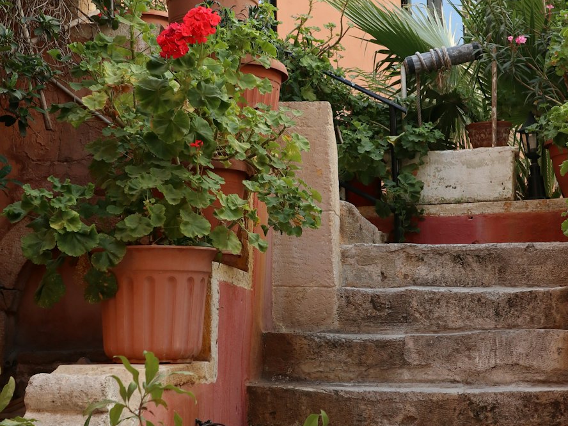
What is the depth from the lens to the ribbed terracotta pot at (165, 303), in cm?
243.8
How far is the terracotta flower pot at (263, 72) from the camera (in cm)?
336.3
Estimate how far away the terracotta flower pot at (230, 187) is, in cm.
291.2
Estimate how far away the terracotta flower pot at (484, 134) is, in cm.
550.4
